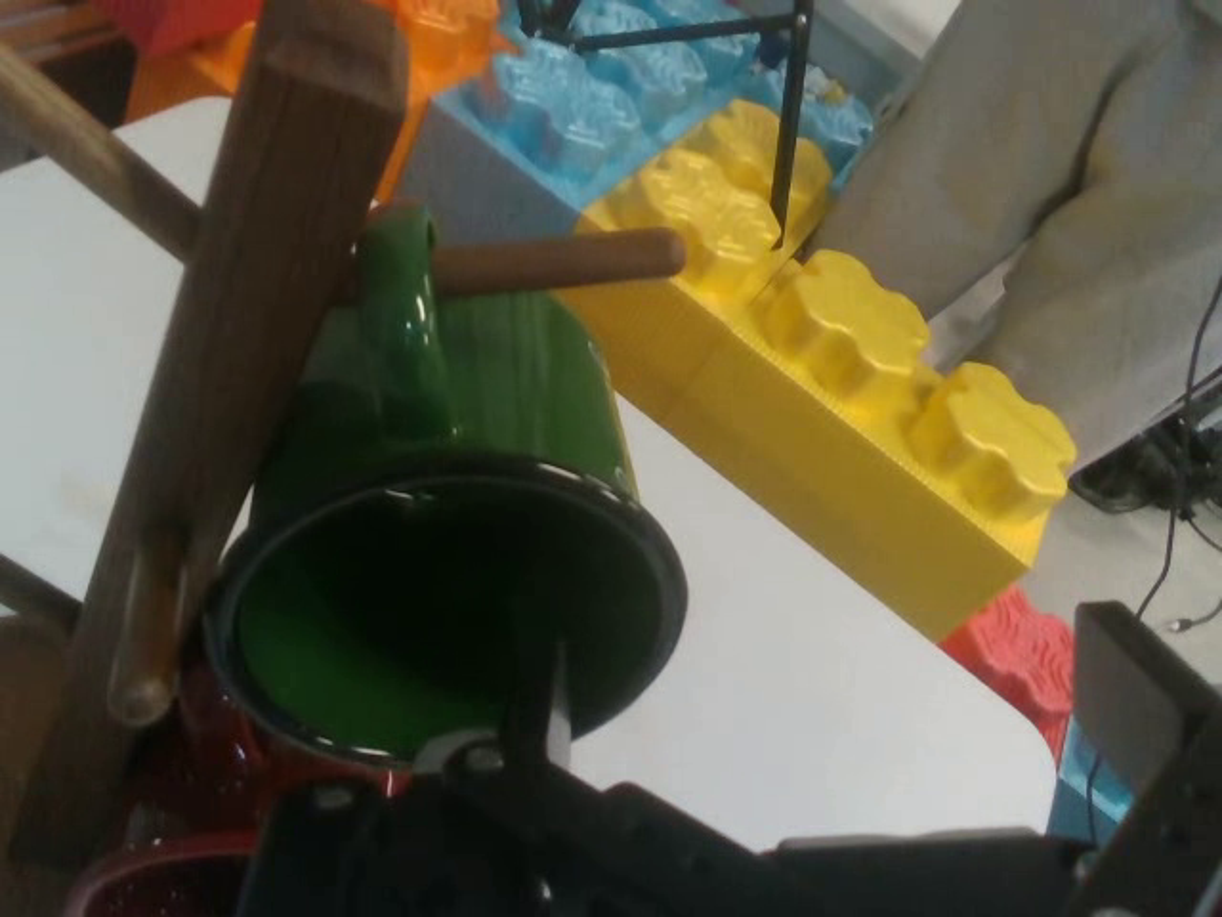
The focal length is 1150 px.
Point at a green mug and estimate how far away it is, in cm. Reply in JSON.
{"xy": [447, 511], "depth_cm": 28.2}
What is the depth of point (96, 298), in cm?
51.7
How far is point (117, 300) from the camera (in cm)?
52.2
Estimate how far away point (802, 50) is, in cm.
92.0
